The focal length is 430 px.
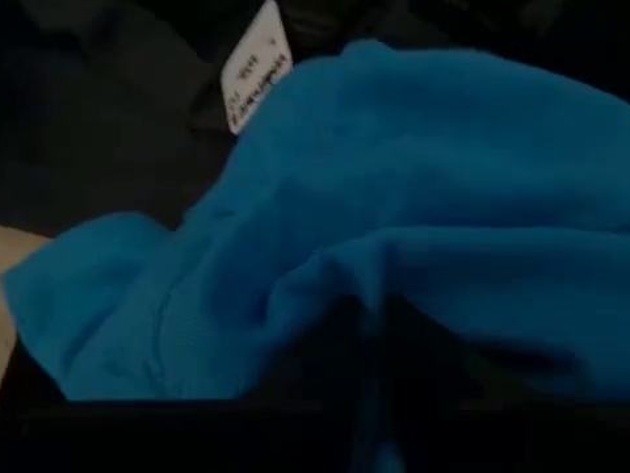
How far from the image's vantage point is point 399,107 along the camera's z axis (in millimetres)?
108

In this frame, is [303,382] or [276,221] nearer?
[303,382]

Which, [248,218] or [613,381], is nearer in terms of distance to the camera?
[613,381]

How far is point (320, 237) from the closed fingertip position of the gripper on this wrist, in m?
0.02

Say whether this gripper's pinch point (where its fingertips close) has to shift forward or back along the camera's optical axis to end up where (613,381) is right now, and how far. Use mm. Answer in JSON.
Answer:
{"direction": "back", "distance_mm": 23}

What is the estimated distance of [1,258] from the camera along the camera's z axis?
24.9 cm

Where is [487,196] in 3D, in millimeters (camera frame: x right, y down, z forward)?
(40, -9, 97)

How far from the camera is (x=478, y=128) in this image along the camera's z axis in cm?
10.3

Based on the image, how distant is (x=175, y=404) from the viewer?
3.6 centimetres

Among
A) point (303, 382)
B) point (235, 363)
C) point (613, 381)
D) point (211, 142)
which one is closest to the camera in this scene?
point (303, 382)

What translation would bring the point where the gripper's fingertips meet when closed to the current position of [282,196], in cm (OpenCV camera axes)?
(-2.2, -2.9, 0.1)

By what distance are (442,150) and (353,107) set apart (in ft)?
0.09

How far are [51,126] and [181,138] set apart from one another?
0.07m

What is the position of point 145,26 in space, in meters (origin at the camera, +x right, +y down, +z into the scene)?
(-0.080, -0.098, 0.201)

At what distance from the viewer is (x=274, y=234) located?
11.0 centimetres

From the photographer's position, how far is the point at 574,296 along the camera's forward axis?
0.09 meters

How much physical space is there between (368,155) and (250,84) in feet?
0.35

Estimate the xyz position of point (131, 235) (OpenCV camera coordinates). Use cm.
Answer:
(-6.8, 0.0, 16.1)

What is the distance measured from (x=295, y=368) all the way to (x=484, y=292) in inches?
2.01

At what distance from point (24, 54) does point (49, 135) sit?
0.04 meters

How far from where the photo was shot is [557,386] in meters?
0.09

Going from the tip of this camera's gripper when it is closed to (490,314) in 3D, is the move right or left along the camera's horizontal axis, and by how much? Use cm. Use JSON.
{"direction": "right", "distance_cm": 2.5}

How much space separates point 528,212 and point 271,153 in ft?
0.22

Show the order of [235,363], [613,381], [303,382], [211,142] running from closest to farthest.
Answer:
[303,382] → [613,381] → [235,363] → [211,142]

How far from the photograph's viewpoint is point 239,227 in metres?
0.11

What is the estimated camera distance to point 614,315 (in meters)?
0.09
